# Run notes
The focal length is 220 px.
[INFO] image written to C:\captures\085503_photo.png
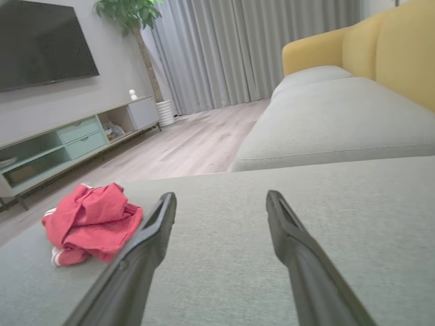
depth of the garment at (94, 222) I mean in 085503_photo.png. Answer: 0.32 m
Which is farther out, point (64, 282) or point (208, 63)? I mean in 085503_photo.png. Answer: point (208, 63)
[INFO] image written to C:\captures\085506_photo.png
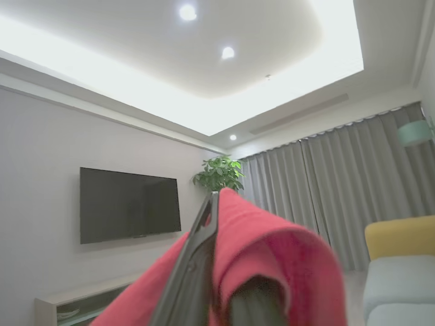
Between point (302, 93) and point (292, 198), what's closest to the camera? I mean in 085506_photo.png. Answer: point (302, 93)
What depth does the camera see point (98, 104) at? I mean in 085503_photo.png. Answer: 2.67 m
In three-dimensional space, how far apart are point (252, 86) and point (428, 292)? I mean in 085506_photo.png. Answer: 2.22 m
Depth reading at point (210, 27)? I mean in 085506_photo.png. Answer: 1.78 m
